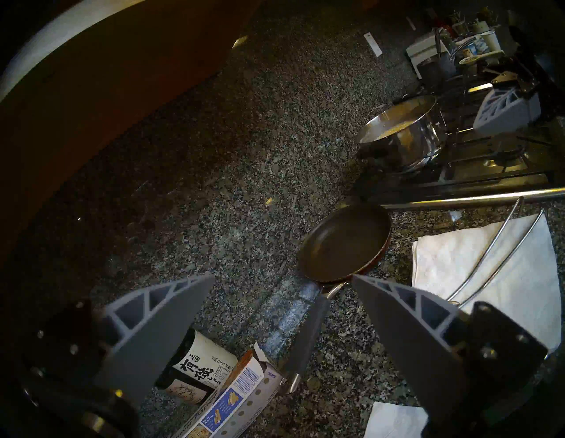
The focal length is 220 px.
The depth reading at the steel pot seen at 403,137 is 39.5 cm.
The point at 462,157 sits 37.8 cm from the camera.
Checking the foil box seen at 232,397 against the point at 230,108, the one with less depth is the foil box seen at 232,397.
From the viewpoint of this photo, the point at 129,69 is 21.5 cm away.
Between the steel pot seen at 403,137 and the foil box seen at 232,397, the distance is 52.7 cm.
